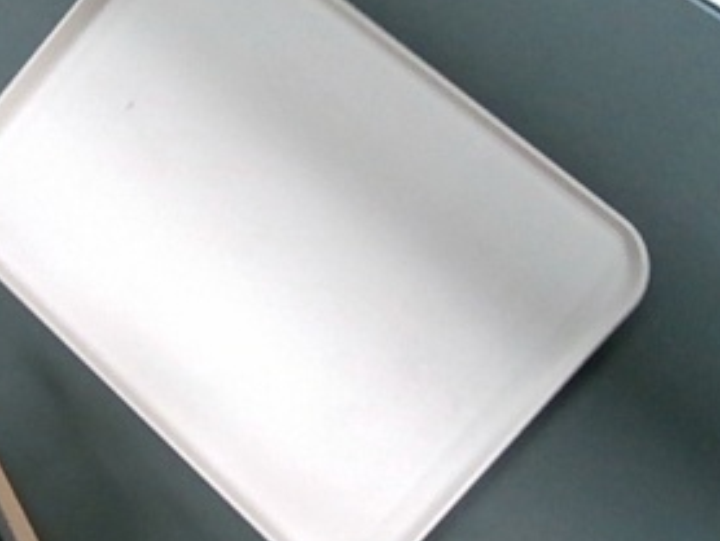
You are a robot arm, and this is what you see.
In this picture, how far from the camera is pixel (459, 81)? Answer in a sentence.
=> Pixel (459, 81) lies at roughly 0.623 m from the camera.
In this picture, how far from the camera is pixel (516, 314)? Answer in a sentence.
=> Pixel (516, 314) lies at roughly 0.596 m from the camera.
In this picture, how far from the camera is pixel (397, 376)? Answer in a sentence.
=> Pixel (397, 376) lies at roughly 0.597 m from the camera.
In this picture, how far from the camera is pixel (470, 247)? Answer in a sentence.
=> Pixel (470, 247) lies at roughly 0.605 m from the camera.
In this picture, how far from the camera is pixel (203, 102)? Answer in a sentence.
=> Pixel (203, 102) lies at roughly 0.640 m from the camera.
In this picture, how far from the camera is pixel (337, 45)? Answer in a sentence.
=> Pixel (337, 45) lies at roughly 0.636 m from the camera.
